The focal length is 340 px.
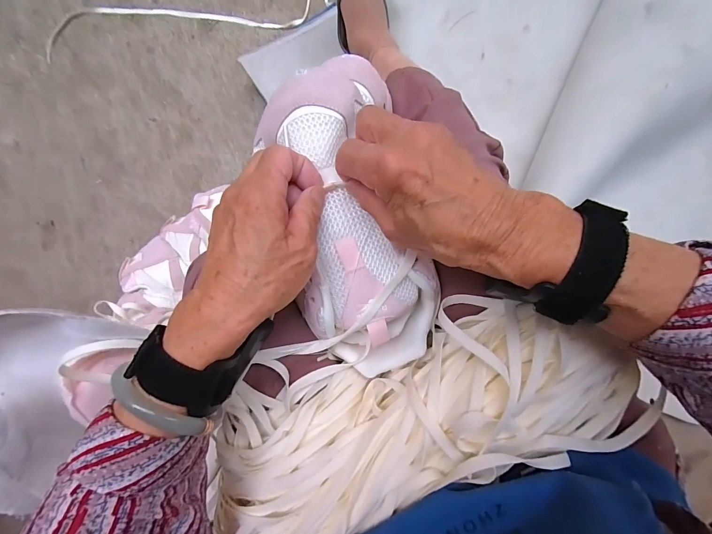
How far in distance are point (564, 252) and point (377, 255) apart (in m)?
0.121

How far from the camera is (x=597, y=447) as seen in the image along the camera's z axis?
0.775 feet

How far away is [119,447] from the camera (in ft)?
0.552

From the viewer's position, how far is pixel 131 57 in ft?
2.177

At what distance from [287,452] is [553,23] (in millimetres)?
747

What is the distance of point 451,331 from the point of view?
241 millimetres

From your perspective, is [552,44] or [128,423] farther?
[552,44]

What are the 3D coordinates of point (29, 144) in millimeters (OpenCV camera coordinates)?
(-694, -260, 713)

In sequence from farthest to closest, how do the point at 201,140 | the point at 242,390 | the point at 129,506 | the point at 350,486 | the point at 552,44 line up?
the point at 201,140, the point at 552,44, the point at 242,390, the point at 350,486, the point at 129,506

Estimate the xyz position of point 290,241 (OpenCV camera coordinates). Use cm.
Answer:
(-3.8, -1.5, 19.8)

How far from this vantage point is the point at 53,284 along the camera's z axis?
27.59 inches

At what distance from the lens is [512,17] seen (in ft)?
1.904

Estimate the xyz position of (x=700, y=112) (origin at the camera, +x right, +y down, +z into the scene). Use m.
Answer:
(0.560, -0.252, 0.545)

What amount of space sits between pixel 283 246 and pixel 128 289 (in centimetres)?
40.6

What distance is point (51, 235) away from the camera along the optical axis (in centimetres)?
71.5

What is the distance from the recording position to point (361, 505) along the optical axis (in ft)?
0.776

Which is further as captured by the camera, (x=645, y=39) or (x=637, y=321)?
(x=645, y=39)

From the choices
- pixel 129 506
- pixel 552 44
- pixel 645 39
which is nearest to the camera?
pixel 129 506

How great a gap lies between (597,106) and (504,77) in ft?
0.512

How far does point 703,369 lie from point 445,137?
165 millimetres

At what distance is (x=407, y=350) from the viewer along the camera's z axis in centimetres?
29.3

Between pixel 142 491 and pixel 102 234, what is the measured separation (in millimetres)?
704
